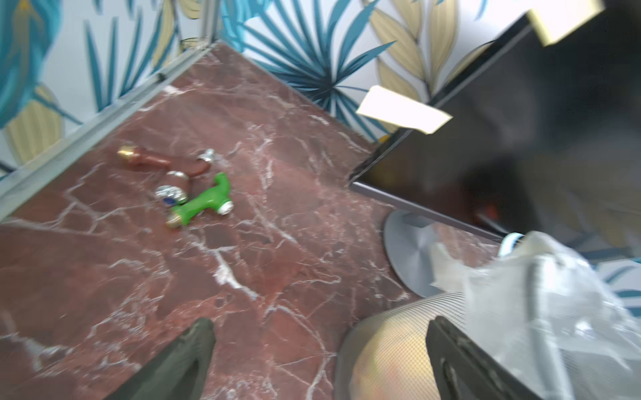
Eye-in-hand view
1. how far is the pale yellow sticky note near 386,106 off the gripper line vertically in the hand cam
A rough figure will do. Answer in a sentence.
In the gripper frame, the vertical correction needed to align with the pale yellow sticky note near 386,106 is 7 cm up.
2. Is the pale yellow sticky note near 386,106 positioned to the left or right of the gripper in this frame? Answer in a sentence.
To grasp the pale yellow sticky note near 386,106, the jaws have to slide right.
3. Quick check: fingertips to the pale yellow sticky note near 386,106, along the approach axis, how far? A rough figure will do. Answer in a sentence.
The along-axis distance from the fingertips to the pale yellow sticky note near 386,106 works out to 10 cm.
